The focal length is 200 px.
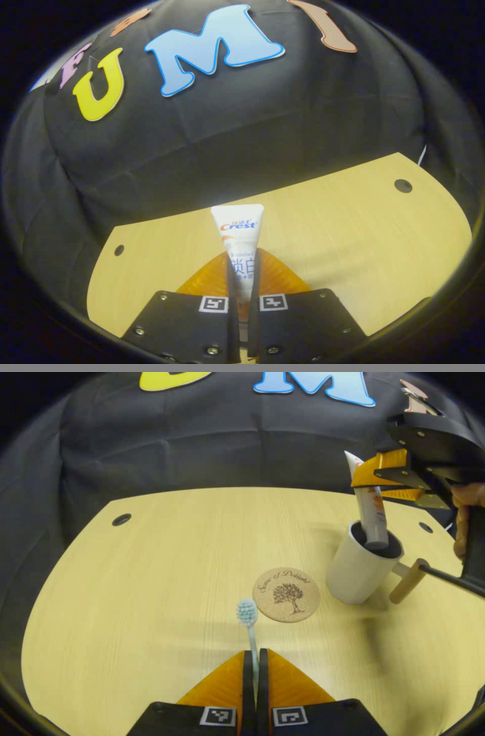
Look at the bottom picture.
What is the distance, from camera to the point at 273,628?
258 millimetres

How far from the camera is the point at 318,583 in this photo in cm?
32.0

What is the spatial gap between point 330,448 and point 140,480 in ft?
2.661

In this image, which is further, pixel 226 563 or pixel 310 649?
pixel 226 563

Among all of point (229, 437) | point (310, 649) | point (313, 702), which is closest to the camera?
point (313, 702)

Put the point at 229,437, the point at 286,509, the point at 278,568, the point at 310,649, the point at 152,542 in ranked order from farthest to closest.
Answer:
the point at 229,437 → the point at 286,509 → the point at 152,542 → the point at 278,568 → the point at 310,649

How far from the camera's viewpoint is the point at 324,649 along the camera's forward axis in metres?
0.228

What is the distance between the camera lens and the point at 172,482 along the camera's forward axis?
76.6cm

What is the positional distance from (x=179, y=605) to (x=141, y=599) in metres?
0.075

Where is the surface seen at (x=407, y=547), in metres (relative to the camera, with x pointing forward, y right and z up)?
(0.379, 0.431, 0.032)

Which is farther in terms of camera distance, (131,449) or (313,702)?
(131,449)

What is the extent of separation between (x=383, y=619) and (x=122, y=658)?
42.9cm

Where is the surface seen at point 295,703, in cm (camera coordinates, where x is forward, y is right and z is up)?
(6.1, 2.3, -7.6)

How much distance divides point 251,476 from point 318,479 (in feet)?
0.911

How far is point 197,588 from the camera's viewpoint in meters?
0.320

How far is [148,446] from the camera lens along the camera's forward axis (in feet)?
2.108

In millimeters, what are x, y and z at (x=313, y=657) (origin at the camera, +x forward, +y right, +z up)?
(220, 95, -158)

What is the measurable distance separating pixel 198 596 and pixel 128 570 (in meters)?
0.177

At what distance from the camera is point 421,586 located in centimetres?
28.5

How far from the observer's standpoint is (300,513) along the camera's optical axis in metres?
0.506

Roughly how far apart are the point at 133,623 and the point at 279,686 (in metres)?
0.277

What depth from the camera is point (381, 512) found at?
22.6 centimetres

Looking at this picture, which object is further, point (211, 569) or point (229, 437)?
point (229, 437)
